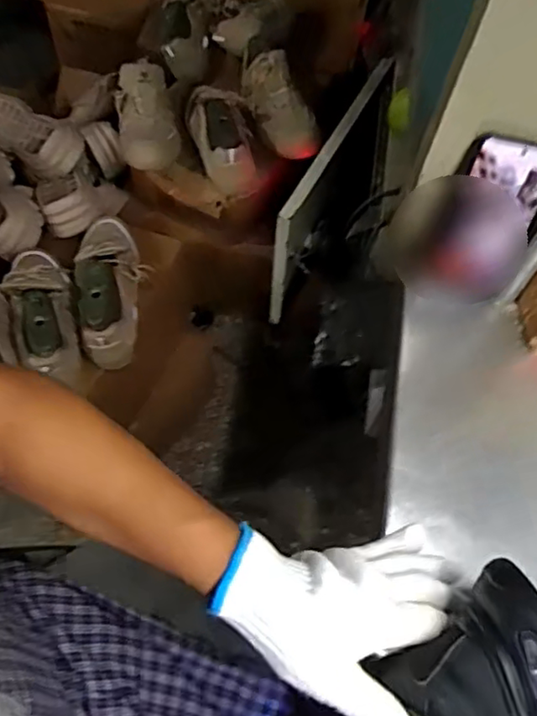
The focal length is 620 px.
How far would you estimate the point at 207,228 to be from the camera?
1199mm

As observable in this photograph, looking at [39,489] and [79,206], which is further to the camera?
[79,206]

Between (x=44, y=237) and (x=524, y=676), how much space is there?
3.066ft

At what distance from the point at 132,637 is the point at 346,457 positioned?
66.2cm

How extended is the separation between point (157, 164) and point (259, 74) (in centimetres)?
24.8

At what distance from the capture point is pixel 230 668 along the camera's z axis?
595mm

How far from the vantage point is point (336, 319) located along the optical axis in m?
0.840

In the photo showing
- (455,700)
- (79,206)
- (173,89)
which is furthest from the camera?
(173,89)

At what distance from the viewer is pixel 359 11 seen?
1.310 m

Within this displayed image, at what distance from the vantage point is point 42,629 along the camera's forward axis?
546 mm

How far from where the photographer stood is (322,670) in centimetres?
41.3

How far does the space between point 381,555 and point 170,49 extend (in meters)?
1.012

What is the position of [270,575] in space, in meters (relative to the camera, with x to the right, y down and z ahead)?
(0.002, 0.145, 0.432)

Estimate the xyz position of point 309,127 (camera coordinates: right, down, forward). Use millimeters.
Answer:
(68, -384, 1007)

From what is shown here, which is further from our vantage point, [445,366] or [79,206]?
[79,206]

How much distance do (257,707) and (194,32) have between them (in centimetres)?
110.3

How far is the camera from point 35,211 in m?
1.035

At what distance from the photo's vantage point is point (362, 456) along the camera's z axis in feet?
3.806

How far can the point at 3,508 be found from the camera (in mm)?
1201

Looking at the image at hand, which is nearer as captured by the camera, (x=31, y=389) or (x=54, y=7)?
(x=31, y=389)

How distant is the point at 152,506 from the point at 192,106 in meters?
0.821

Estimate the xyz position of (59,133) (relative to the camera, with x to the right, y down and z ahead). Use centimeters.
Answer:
(-36.1, -38.8, 105.6)

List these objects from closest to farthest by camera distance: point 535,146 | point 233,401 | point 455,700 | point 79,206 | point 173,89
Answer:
point 455,700 < point 535,146 < point 79,206 < point 173,89 < point 233,401
